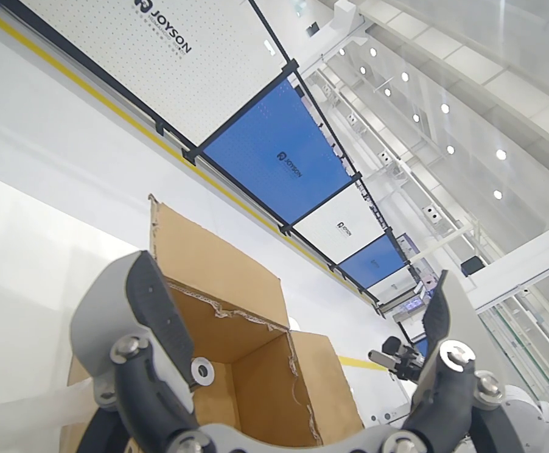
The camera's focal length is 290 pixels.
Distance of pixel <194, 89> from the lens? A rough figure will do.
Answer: The depth is 217 centimeters.
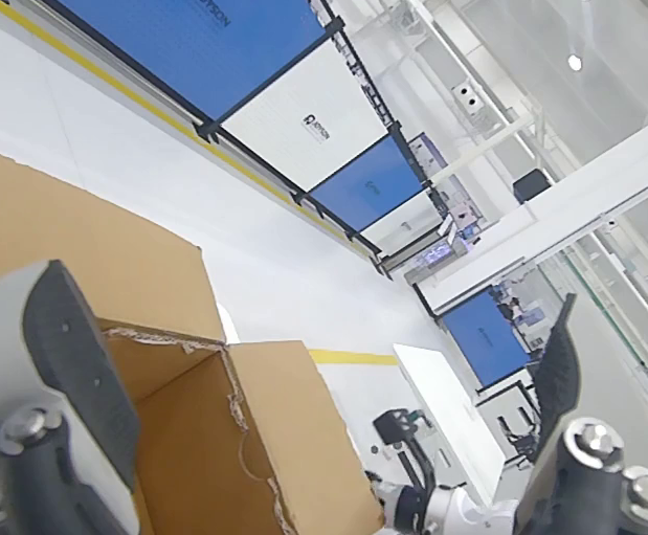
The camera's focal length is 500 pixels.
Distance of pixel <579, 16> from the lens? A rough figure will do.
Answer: The depth is 536 centimeters.
